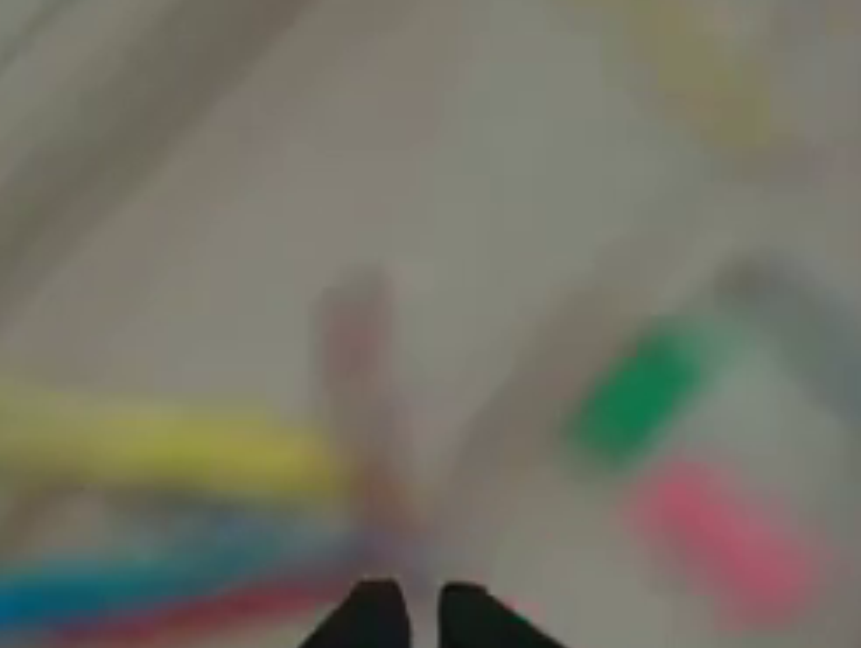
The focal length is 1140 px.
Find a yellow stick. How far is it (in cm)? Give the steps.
Location: (61, 439)
Opposite edges: (53, 486), (67, 389)
Size in the image = sqrt((67 - 53)^2 + (486 - 389)^2) = 98 px
Physical size: about 2.5 cm
Depth = focal length * physical size / size in the image = 1140 * 2.5 / 98 = 29.1 cm
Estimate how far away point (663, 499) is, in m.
0.316
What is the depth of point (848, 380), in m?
0.335
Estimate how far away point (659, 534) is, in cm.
31.3
